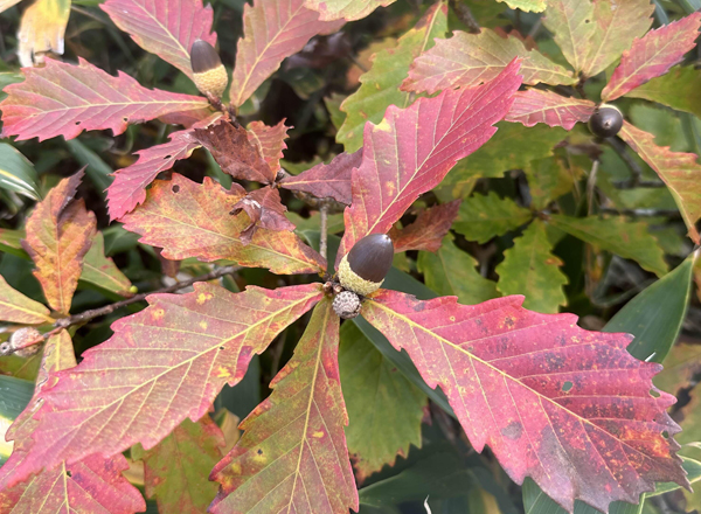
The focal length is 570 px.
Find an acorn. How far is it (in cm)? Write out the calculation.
Position in the image: (367, 264)
Edge pixels: (348, 290), (386, 235)
Size in pixels = sqrt((386 - 348)**2 + (290 - 235)**2) = 67 px
Real size ~ 2.2 cm
Depth = focal length * real size / size in pixels = 570 * 2.2 / 67 = 18.7 cm
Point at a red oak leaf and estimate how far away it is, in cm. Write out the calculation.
Position in the image: (422, 151)
Edge pixels: (338, 254), (518, 62)
Size in pixels = sqrt((518 - 338)**2 + (254 - 62)**2) = 263 px
Real size ~ 9.2 cm
Depth = focal length * real size / size in pixels = 570 * 9.2 / 263 = 19.9 cm
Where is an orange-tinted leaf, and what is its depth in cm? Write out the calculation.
Position in the image: (215, 228)
Edge pixels: (143, 205), (325, 265)
Size in pixels = sqrt((325 - 143)**2 + (265 - 205)**2) = 192 px
Real size ~ 6.9 cm
Depth = focal length * real size / size in pixels = 570 * 6.9 / 192 = 20.5 cm
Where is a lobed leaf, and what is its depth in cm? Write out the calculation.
Position in the image: (158, 369)
Edge pixels: (13, 477), (319, 285)
Size in pixels = sqrt((319 - 13)**2 + (477 - 285)**2) = 361 px
Real size ~ 11.2 cm
Depth = focal length * real size / size in pixels = 570 * 11.2 / 361 = 17.7 cm
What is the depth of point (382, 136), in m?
0.204
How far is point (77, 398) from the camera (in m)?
0.170
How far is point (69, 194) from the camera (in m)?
0.246
